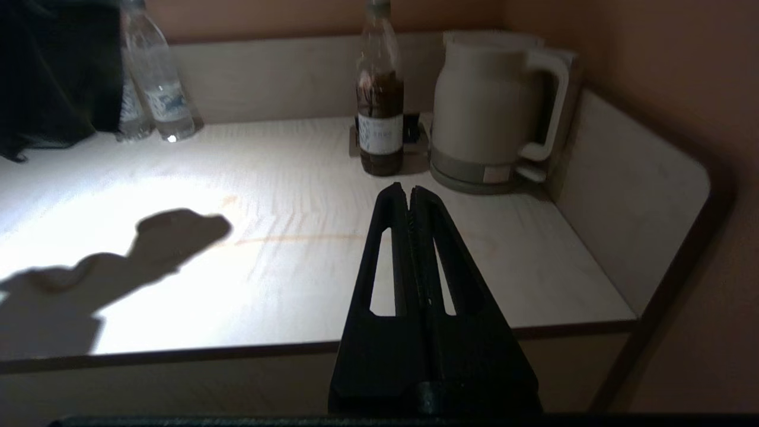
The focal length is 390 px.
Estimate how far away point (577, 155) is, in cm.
44.6
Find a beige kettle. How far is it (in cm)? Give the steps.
Pixel: (488, 89)
Edge pixels: (434, 108), (566, 119)
Size in the image = sqrt((566 - 434)**2 + (119 - 108)**2) = 132 px
Real size ~ 16.7 cm
Distance from the camera = focal length * real size / size in the image = 390 * 16.7 / 132 = 49.3 cm
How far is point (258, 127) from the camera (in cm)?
74.8
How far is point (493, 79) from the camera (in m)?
0.45
